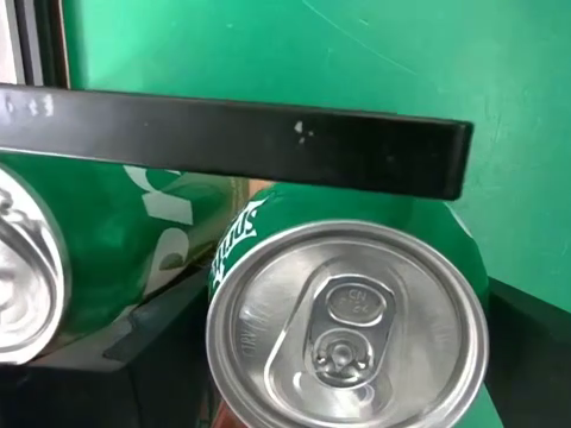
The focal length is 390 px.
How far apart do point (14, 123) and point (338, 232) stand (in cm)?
5.5

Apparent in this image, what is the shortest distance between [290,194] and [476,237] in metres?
0.18

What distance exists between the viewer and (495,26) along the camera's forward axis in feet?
0.64

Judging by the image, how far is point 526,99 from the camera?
0.20m

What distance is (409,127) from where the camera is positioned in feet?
0.16

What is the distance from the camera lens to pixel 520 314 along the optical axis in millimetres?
75

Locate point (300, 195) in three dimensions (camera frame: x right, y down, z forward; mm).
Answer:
(3, -4, 76)

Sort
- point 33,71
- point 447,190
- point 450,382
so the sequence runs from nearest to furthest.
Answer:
point 447,190 → point 450,382 → point 33,71

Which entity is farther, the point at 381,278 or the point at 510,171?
the point at 510,171

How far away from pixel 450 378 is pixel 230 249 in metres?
0.05

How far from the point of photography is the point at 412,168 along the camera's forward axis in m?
0.05

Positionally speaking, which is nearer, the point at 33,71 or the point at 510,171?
the point at 510,171

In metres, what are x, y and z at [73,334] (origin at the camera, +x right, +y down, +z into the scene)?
(-0.052, 0.030, 0.096)

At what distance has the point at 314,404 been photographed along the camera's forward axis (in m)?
0.08

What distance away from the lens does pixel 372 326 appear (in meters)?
0.07

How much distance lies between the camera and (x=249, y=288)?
0.07m
